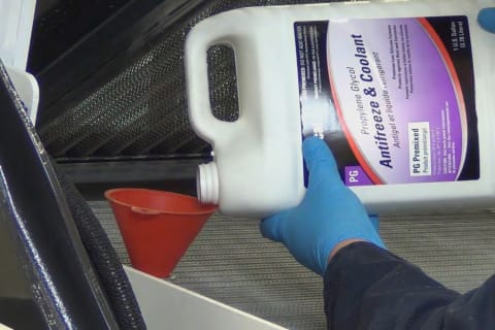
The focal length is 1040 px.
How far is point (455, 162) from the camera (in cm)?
97.6
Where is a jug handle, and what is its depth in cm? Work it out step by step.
Position in the image: (201, 78)
Edge pixels: (202, 22), (206, 140)
Size in pixels = √((206 - 202)² + (140 - 22)²) = 118 px
Real size ≈ 11.1 cm
Distance from the camera = focal length · real size / size in pixels = 1040 · 11.1 / 118 = 97.8 cm
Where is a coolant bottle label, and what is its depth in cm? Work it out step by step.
Position in the image: (391, 97)
Edge pixels: (294, 31), (477, 157)
Size in pixels = √((477 - 294)² + (157 - 31)²) = 222 px
Real size ≈ 20.6 cm
Distance from the camera = focal length · real size / size in pixels = 1040 · 20.6 / 222 = 96.5 cm
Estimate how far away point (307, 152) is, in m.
0.949
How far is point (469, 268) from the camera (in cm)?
119.5
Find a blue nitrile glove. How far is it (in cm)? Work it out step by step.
Position in the image: (321, 213)
Edge pixels: (311, 269), (326, 144)
Size in pixels = √((326 - 311)² + (269 - 144)²) = 126 px
Real size ≈ 11.3 cm
Distance from the camera = focal length · real size / size in pixels = 1040 · 11.3 / 126 = 93.3 cm
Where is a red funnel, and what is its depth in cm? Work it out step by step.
Position in the image: (157, 226)
Edge pixels: (105, 196), (192, 240)
Size in pixels = √((192 - 105)² + (240 - 196)²) = 97 px
Real size ≈ 9.2 cm
Distance from the camera = focal length · real size / size in pixels = 1040 · 9.2 / 97 = 98.6 cm
